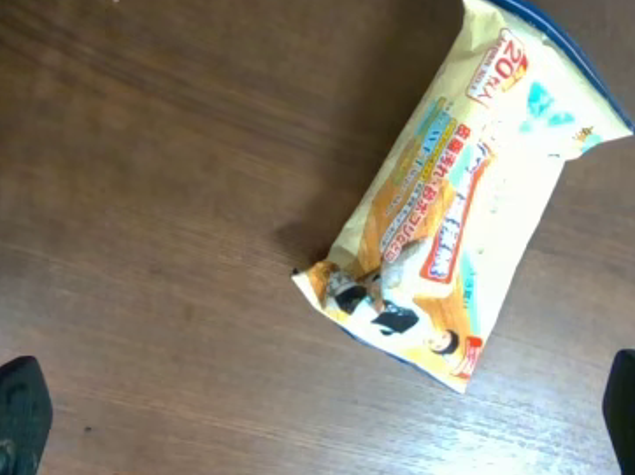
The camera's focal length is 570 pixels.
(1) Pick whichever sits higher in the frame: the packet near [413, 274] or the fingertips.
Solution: the packet near [413, 274]
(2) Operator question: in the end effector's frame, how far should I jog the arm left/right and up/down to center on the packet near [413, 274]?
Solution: right 42 mm, down 99 mm
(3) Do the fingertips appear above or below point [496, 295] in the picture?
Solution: below
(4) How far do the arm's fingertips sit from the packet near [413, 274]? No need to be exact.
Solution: 205 mm
